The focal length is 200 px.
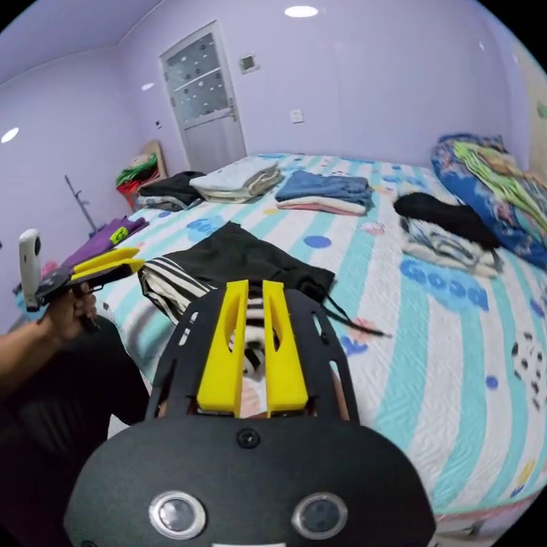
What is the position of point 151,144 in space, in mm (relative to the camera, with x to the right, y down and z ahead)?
(-1654, -1850, 2179)

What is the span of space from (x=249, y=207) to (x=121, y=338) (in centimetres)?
66.2

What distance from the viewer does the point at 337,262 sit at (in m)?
0.48

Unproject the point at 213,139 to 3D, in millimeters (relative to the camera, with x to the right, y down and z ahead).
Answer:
(-623, -1482, 1884)

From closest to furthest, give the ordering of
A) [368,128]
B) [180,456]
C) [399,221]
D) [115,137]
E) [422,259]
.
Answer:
[180,456], [422,259], [399,221], [368,128], [115,137]

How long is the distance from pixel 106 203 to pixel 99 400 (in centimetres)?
292.1

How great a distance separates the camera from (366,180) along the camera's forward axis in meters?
0.77

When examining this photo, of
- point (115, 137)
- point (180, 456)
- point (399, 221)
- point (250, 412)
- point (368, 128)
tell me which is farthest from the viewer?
point (115, 137)

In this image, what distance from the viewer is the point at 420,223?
458 millimetres

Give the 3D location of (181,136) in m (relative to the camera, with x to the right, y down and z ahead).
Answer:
(-1.094, -1.710, 2.000)

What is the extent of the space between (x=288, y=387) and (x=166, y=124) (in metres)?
3.04

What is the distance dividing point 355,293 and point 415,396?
229 mm

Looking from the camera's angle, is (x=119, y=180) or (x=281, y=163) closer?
(x=281, y=163)

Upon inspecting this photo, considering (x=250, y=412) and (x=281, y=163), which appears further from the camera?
(x=281, y=163)

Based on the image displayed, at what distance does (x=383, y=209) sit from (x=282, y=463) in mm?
806

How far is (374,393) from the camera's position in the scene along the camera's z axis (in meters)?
0.24

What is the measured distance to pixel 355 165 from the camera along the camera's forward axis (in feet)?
3.99

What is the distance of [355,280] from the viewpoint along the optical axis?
0.43m

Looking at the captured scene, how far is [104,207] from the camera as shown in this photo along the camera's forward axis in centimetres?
207.9

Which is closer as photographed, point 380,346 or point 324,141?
point 380,346

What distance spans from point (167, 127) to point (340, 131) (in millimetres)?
2114

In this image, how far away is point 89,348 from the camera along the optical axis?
0.31 m

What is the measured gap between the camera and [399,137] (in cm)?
113.2
